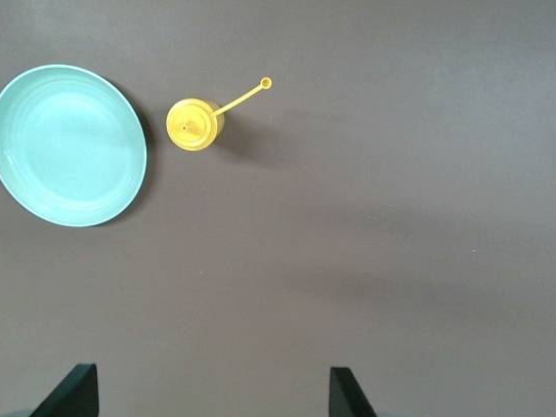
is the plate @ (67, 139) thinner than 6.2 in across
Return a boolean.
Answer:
false
